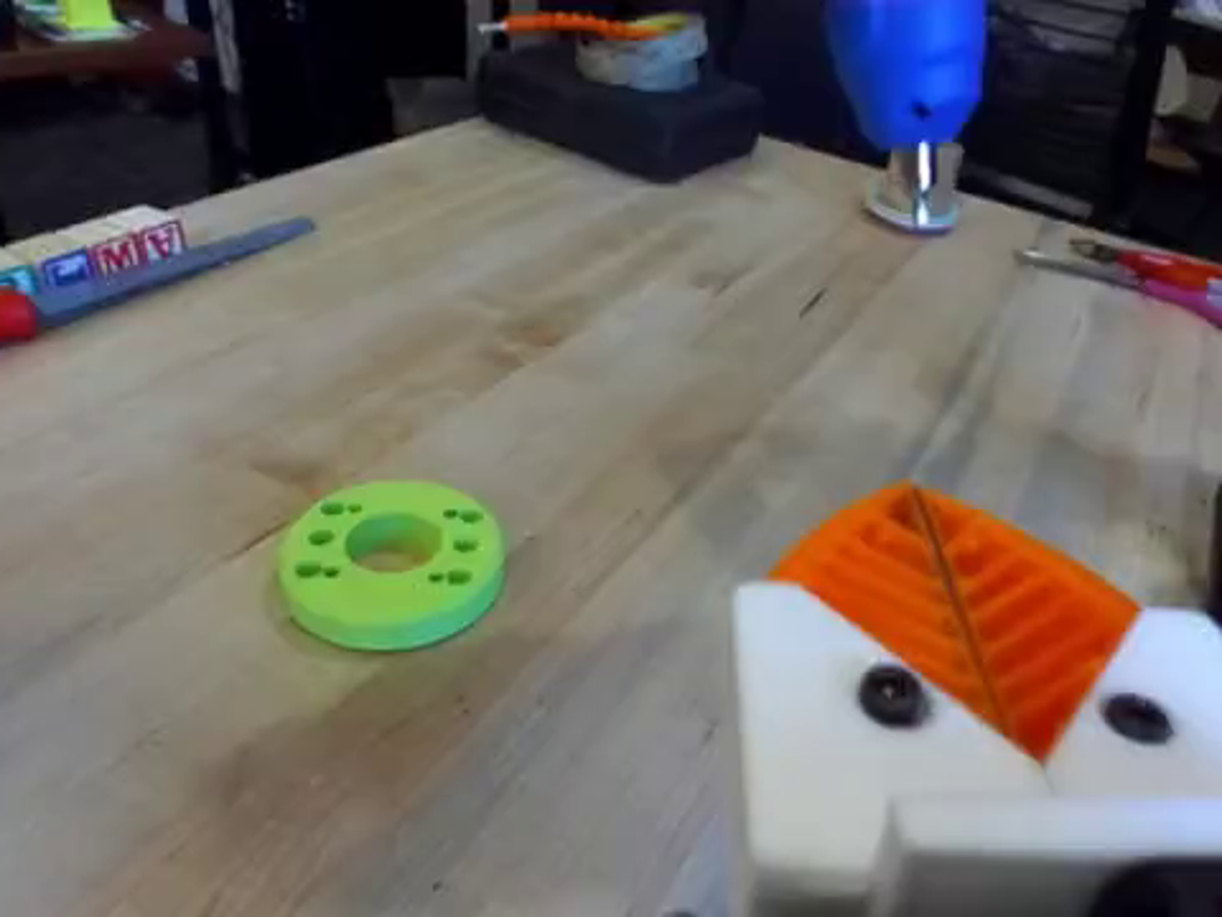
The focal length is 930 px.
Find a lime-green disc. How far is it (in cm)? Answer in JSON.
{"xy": [395, 546], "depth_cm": 40.1}
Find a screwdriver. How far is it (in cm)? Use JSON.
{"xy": [3, 317], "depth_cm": 48.4}
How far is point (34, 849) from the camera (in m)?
0.281
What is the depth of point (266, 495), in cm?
42.4
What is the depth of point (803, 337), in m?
0.622
